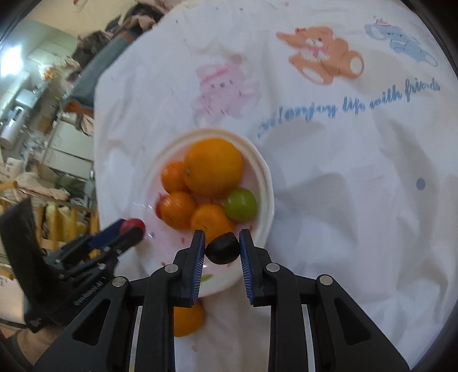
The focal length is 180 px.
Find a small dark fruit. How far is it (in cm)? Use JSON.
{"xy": [223, 248], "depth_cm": 11.3}
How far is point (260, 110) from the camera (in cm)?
18.7
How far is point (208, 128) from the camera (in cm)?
20.0
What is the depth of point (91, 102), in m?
0.349
